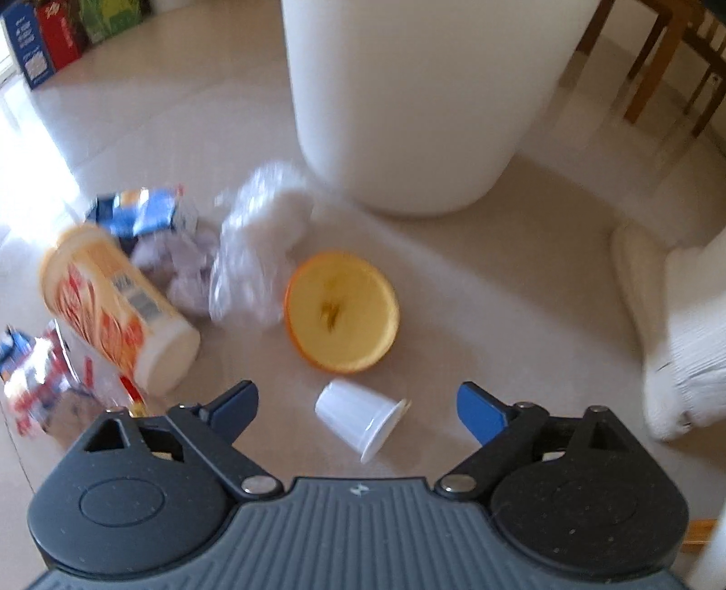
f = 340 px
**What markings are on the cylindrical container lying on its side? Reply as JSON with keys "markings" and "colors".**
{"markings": ["lettering", "barcode"], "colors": ["orange", "red", "white", "black"]}

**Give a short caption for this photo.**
Gripper above litter beside a white bin

**How far is the spot at [291, 468] from where the picture was taken? Answer in cm. Round it.**
19

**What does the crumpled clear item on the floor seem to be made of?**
It seems to be made of thin, see-through plastic.

**Length of the straight line joining the orange lid at [343, 311] and the spot at [239, 160]? Answer in cm. Round it.**
20

